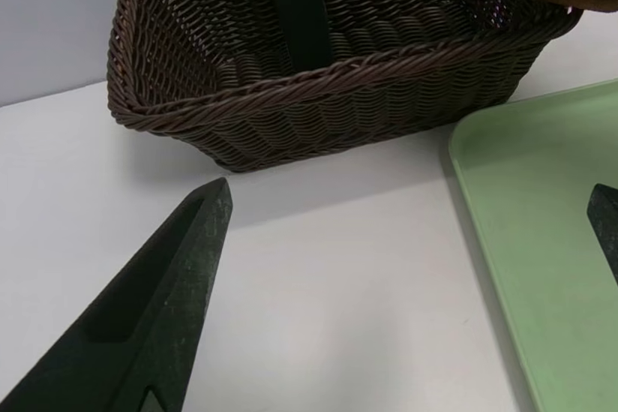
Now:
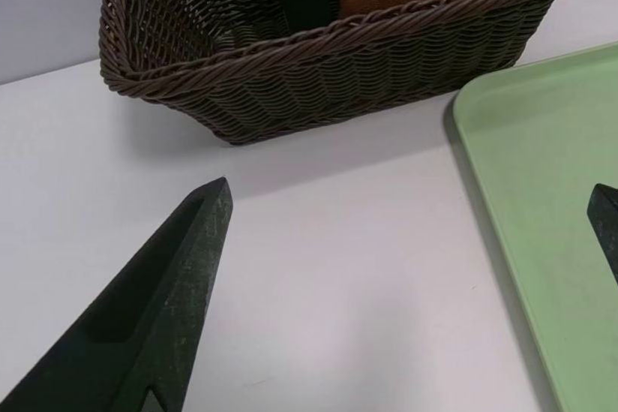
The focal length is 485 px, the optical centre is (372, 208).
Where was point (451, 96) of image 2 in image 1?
[447, 131]
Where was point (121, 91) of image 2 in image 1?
[129, 125]
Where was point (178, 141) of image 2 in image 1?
[180, 167]
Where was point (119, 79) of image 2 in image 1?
[127, 112]
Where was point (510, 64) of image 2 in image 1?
[503, 101]
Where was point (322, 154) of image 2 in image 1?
[321, 184]
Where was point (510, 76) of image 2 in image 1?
[504, 112]
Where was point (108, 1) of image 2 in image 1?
[116, 34]
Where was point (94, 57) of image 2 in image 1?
[99, 81]
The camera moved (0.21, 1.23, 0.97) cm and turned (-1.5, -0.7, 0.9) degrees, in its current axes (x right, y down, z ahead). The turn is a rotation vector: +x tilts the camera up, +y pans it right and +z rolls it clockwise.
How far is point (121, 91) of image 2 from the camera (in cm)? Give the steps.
In image 1: (129, 125)
Lens distortion: small
With the camera's turn undone = (129, 125) rotated by (1.5, 0.7, -0.9) degrees = (134, 116)
Parallax in y = 116 − 91 = 25 px
Pixels from centre = 116 − 208 = -92 px
Depth = (focal length × move down − pixels from centre × move ahead) ÷ parallax = (485 × 1.23 − (-92) × 0.97) ÷ 25 = (596.55 − (-89.24)) ÷ 25 = 685.79 ÷ 25 = 27.4 cm
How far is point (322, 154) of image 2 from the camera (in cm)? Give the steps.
In image 1: (321, 184)
Lens distortion: small
With the camera's turn undone = (321, 184) rotated by (1.5, 0.7, -0.9) degrees = (326, 172)
Parallax in y = 172 − 154 = 18 px
Pixels from centre = 172 − 208 = -36 px
Depth = (focal length × move down − pixels from centre × move ahead) ÷ parallax = (485 × 1.23 − (-36) × 0.97) ÷ 18 = (596.55 − (-34.92)) ÷ 18 = 631.47 ÷ 18 = 35.1 cm
